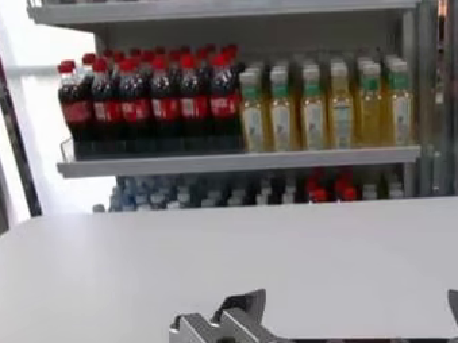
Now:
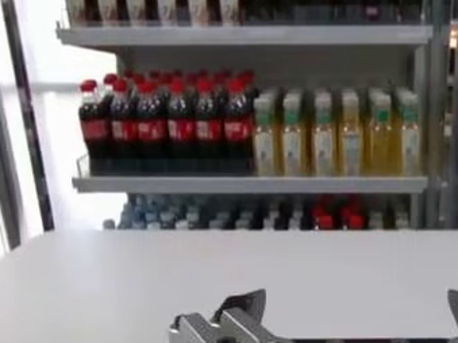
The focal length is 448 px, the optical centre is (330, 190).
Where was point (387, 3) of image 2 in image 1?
out of view
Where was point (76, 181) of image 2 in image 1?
[61, 166]
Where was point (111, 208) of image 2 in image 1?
[100, 192]
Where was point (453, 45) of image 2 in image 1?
[442, 8]
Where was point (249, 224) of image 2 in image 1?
[241, 202]
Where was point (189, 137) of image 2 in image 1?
[175, 115]
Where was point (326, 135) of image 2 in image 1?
[315, 108]
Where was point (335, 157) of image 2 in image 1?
[326, 129]
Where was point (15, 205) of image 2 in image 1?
[1, 193]
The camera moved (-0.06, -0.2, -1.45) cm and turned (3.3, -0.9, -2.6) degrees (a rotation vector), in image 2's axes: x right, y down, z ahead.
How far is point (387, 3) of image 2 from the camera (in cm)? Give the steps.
In image 1: out of view, so can't triangulate
Depth by eye ≈ 106.6 cm
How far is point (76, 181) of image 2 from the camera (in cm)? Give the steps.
In image 1: (61, 166)
Lens distortion: small
With the camera's turn undone = (61, 166) rotated by (-3.3, 0.9, 2.6) degrees = (72, 180)
Disparity in x = 72 − 76 = -4 px, too small to triangulate
Depth by eye ≈ 111.8 cm
